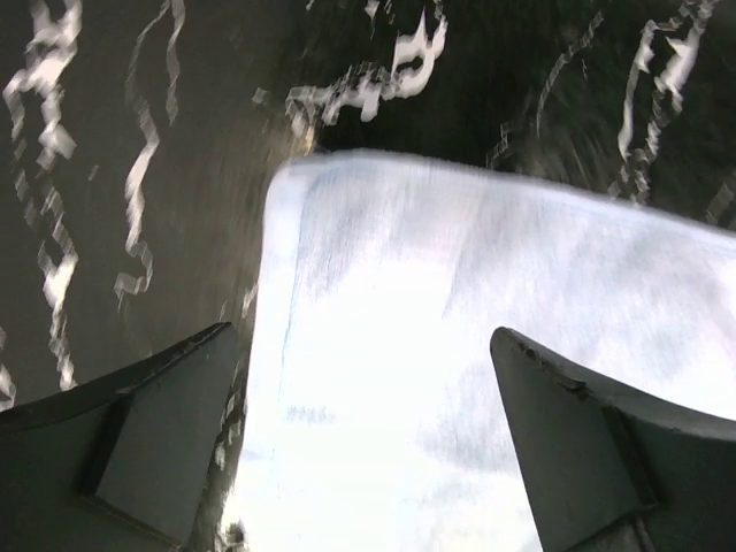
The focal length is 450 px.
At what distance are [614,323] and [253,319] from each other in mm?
163

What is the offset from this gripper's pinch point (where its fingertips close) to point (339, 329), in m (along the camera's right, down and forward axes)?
(-0.012, 0.004, 0.060)

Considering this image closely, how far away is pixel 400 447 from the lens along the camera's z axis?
235 mm

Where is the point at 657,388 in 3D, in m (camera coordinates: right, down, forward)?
(0.133, 0.050, 0.205)

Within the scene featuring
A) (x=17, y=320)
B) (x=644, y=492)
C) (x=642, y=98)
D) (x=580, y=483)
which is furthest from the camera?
(x=17, y=320)

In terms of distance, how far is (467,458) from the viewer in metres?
0.233

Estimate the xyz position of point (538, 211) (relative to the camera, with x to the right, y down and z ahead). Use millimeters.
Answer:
(67, -28, 178)

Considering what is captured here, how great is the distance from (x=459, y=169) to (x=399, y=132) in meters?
0.027

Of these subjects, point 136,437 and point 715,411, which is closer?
point 136,437

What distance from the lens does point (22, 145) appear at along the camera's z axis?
0.189 metres

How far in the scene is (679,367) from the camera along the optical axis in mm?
200

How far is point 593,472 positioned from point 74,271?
0.227m

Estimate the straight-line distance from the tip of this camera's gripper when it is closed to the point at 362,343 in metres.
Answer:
0.063

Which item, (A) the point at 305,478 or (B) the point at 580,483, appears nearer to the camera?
(B) the point at 580,483

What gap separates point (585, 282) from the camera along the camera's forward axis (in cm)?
18.8

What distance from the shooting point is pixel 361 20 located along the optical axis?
0.158 m

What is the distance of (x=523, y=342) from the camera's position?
0.410 ft

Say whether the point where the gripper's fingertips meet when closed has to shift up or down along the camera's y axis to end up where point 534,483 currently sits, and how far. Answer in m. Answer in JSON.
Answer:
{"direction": "down", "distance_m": 0.032}

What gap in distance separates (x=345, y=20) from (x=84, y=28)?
0.100m

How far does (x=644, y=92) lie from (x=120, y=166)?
20.7 cm

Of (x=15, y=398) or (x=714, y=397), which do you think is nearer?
(x=714, y=397)

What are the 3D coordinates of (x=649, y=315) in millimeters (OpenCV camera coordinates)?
(120, 15, 191)

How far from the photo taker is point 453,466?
0.236 m

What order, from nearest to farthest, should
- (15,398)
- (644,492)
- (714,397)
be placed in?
(644,492) → (714,397) → (15,398)

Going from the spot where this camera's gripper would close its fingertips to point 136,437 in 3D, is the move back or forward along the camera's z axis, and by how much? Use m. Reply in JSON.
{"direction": "back", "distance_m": 0.065}

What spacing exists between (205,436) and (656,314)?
184 millimetres

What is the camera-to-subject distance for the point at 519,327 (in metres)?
0.200
